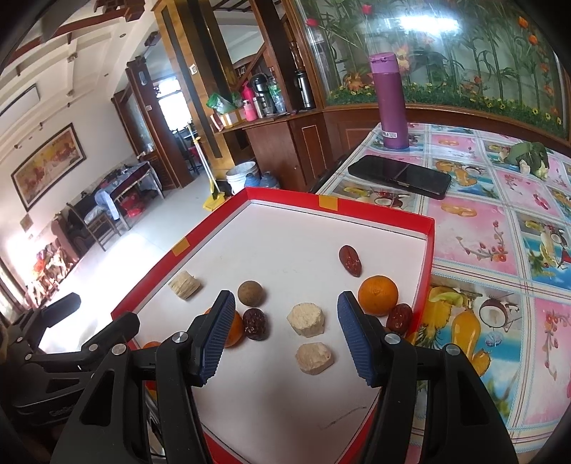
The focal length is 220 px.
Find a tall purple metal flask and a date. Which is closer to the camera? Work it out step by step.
Tall purple metal flask: at (390, 101), depth ≈ 35.2 cm
Date: at (254, 324), depth ≈ 15.9 cm
Comparison: 15.9 < 35.2
Closer: date
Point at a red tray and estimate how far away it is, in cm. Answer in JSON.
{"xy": [424, 246], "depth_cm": 19.3}
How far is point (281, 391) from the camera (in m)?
0.13
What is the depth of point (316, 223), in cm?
26.2
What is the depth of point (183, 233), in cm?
204.7
